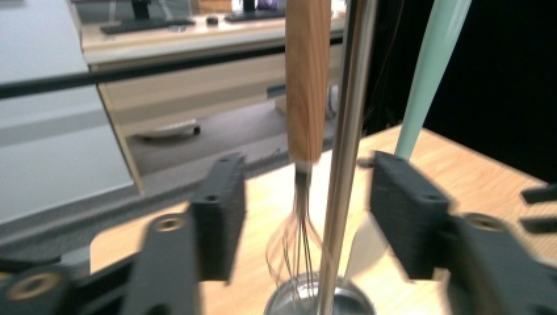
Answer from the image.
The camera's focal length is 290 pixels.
<question>Tell me how far into the scene the teal handle at [431, 72] sits, measured from the camera. I need it in mm.</question>
<answer>174 mm</answer>
<question>The spot at [89, 33]: how much farther than the spot at [354, 131], in mm?</question>
<answer>1100 mm</answer>
<question>What distance separates the spot at [485, 71] from the camera, in mm?</question>
<answer>1288 mm</answer>
<question>What margin of depth does the spot at [197, 137] have over the spot at [255, 213], in mm?</question>
<answer>1438 mm</answer>
<question>Is the spot at [373, 19] nearer the camera than the spot at [197, 164], or is it the reverse?</question>
<answer>the spot at [373, 19]</answer>
<question>What's the as-the-crow-flies distance from the spot at [373, 19] to the spot at [197, 164], in mm?</question>
<answer>1630 mm</answer>
